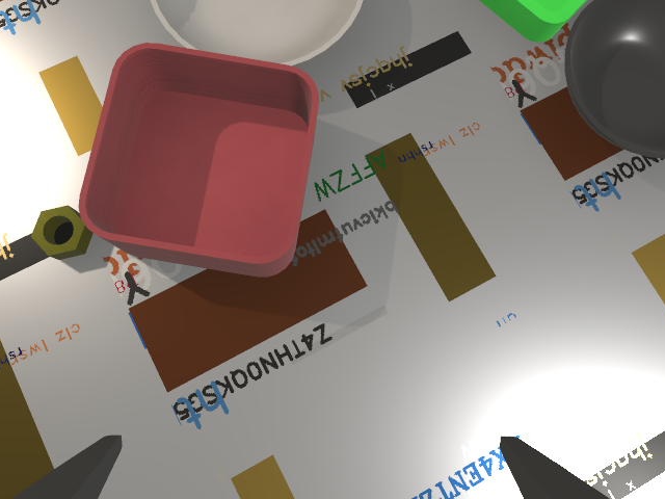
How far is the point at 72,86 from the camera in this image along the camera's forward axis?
0.297m

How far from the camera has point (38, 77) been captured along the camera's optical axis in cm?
29.7

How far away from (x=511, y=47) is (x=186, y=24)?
20.4cm

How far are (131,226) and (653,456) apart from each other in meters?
0.317

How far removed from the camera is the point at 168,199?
0.940ft

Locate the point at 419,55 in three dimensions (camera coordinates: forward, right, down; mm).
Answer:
(321, 54, -122)

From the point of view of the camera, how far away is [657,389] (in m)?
0.294

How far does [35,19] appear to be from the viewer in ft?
0.996

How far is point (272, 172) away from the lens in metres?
0.295

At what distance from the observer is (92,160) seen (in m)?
0.242

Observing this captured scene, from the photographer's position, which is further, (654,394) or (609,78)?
(609,78)

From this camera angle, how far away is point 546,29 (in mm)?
318

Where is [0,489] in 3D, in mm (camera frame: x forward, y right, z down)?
(253, -173, 125)

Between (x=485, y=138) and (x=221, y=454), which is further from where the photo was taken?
(x=485, y=138)

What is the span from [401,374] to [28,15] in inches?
12.37

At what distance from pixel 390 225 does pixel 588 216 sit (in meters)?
0.120
